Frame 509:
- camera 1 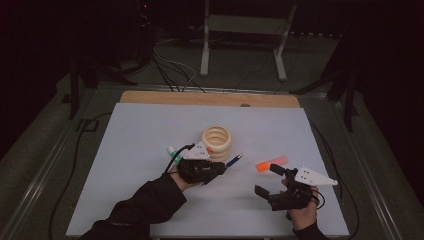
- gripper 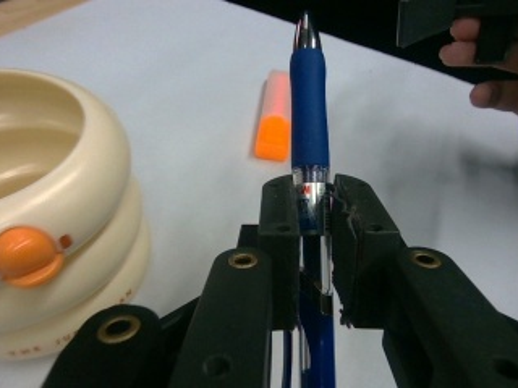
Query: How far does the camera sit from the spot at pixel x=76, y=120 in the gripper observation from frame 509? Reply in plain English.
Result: The camera's distance to the spot at pixel x=76, y=120 in the gripper observation from frame 509 comes out to 16.4 centimetres.
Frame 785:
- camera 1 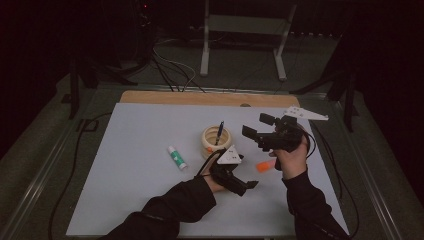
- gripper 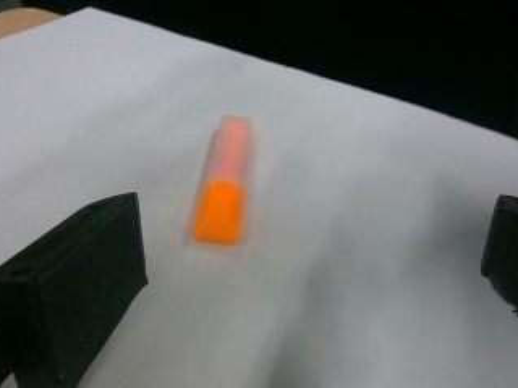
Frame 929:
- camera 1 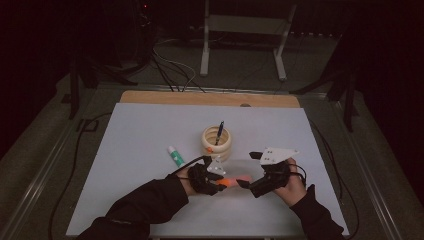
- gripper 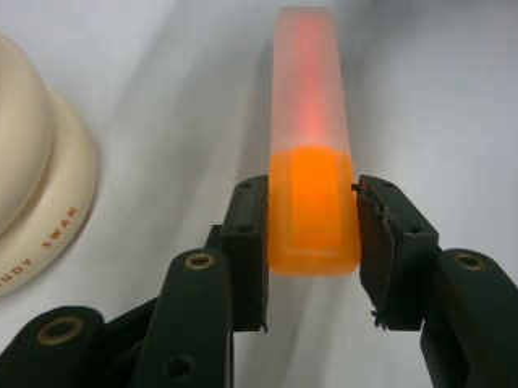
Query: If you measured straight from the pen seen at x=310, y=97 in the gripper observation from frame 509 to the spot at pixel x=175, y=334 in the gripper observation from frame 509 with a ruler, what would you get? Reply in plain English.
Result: The estimated distance from the spot at pixel x=175, y=334 in the gripper observation from frame 509 to the pen seen at x=310, y=97 in the gripper observation from frame 509 is 6.5 centimetres.
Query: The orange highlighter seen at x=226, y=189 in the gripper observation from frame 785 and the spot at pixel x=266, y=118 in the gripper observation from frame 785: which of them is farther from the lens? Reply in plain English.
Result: Ranking the orange highlighter seen at x=226, y=189 in the gripper observation from frame 785 and the spot at pixel x=266, y=118 in the gripper observation from frame 785 by depth, the farther comes out as the spot at pixel x=266, y=118 in the gripper observation from frame 785.
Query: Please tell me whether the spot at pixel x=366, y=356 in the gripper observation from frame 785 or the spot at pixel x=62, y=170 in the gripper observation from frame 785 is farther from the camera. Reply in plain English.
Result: Of the two, the spot at pixel x=366, y=356 in the gripper observation from frame 785 and the spot at pixel x=62, y=170 in the gripper observation from frame 785, the farther is the spot at pixel x=62, y=170 in the gripper observation from frame 785.
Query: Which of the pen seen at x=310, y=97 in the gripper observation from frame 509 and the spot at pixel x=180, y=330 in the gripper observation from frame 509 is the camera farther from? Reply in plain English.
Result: In terms of distance to the camera, between the pen seen at x=310, y=97 in the gripper observation from frame 509 and the spot at pixel x=180, y=330 in the gripper observation from frame 509 the larger belongs to the pen seen at x=310, y=97 in the gripper observation from frame 509.
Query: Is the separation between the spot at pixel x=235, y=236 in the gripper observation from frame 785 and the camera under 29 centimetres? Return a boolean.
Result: True
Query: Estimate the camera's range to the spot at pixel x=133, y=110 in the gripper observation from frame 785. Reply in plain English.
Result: Judging by eye, the spot at pixel x=133, y=110 in the gripper observation from frame 785 is 29.0 centimetres from the camera.
